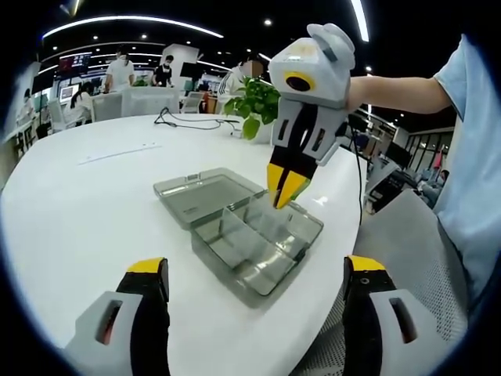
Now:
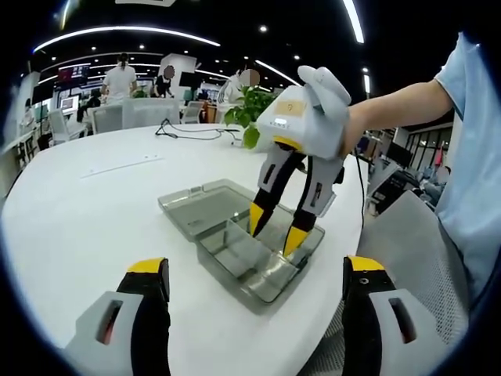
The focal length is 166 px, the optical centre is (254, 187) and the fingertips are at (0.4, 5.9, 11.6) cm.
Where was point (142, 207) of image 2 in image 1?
[138, 194]
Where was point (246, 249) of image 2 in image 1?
[242, 239]
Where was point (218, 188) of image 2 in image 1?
[215, 176]
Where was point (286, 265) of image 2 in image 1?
[283, 257]
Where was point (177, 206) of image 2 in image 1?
[173, 193]
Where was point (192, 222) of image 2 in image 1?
[187, 210]
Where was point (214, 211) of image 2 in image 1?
[211, 200]
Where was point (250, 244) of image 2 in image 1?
[246, 233]
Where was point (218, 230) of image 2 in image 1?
[213, 218]
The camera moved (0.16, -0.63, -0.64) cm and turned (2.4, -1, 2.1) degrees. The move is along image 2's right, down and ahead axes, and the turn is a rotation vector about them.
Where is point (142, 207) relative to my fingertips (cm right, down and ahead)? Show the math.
Same point in image 1: (138, 194)
Lens distortion: too large to triangulate
Estimated depth ≈ 25.5 cm
Right of the camera ≈ -20.7 cm
Down from the camera ≈ 3.7 cm
From the fingertips = (right, down, depth) - fingertips = (-20.7, 3.7, 25.5) - (0.4, 5.9, 11.6) = (-21.1, -2.2, 13.9) cm
If I closed now, would that point be between the fingertips? no
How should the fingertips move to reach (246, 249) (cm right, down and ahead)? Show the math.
Same point in image 1: (242, 239)
Lens distortion: small
Corrected for the turn = (242, 239) rotated by (-2.4, 1, -2.1) degrees = (247, 247)
Parallax in y = 247 - 249 = -2 px, too small to triangulate
Estimated depth ≈ 21.0 cm
Right of the camera ≈ -1.0 cm
Down from the camera ≈ 8.3 cm
From the fingertips = (right, down, depth) - fingertips = (-1.0, 8.3, 21.0) - (0.4, 5.9, 11.6) = (-1.4, 2.4, 9.4) cm
If I closed now, would that point be between the fingertips? no
